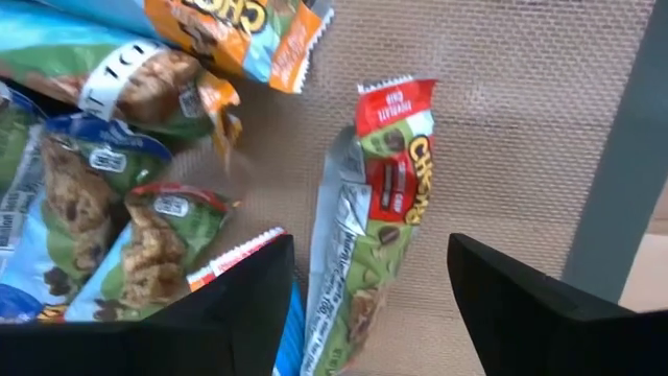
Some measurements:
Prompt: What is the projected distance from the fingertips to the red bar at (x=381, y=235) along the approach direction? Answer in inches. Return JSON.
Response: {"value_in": 0.4}

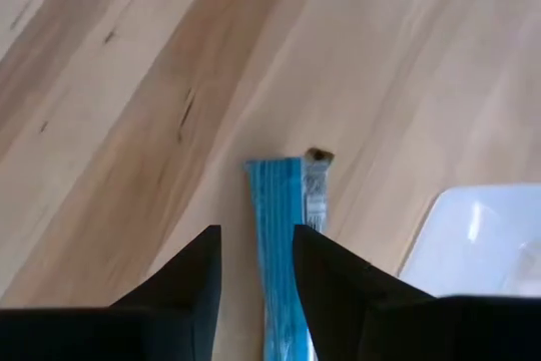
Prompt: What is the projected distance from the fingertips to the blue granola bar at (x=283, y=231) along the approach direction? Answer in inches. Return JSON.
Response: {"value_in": 1.0}

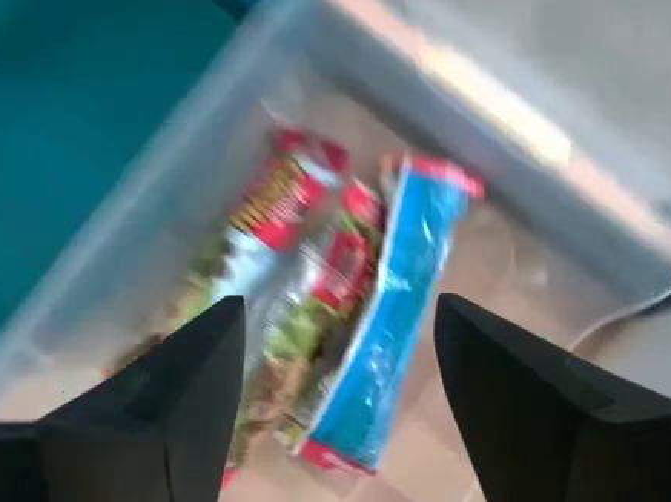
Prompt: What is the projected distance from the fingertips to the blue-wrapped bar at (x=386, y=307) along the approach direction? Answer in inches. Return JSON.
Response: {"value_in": 2.2}

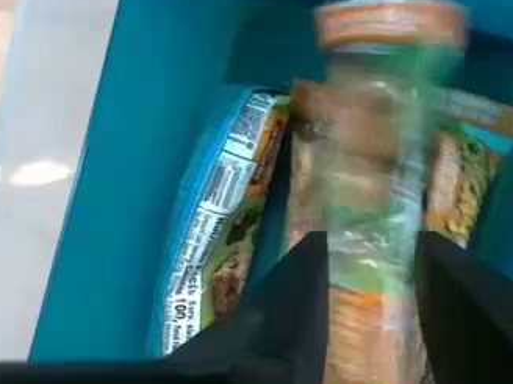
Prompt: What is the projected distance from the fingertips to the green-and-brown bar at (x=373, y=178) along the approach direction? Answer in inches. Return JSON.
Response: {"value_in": 1.6}

